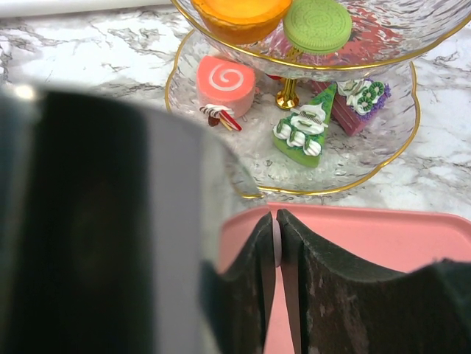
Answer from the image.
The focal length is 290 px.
(1) From the camera's view, would pushing the pink swirl roll @ <226, 82> on its left side make it slide toward the green cake wedge @ <303, 133>?
Solution: yes
(2) If the green cake wedge @ <303, 133> slid into the pink swirl roll @ <226, 82>, which way would the pink swirl roll @ <226, 82> get knocked from the camera's view, right or left?
Solution: left
